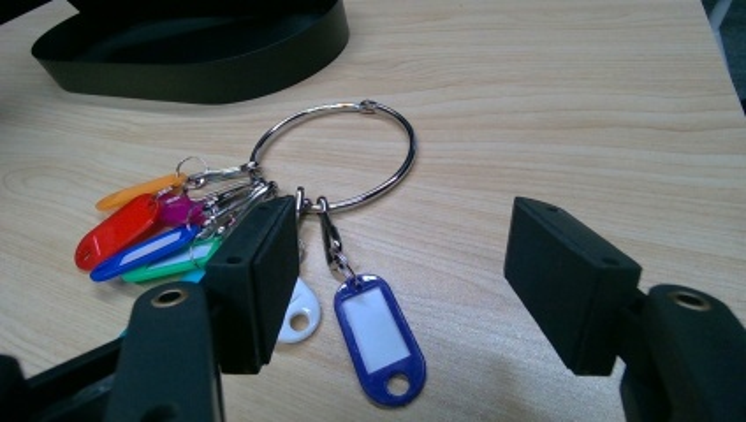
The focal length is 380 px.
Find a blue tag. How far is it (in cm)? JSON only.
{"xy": [387, 356], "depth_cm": 12.2}
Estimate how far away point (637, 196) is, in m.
0.152
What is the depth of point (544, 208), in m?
0.090
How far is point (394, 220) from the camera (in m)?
0.164
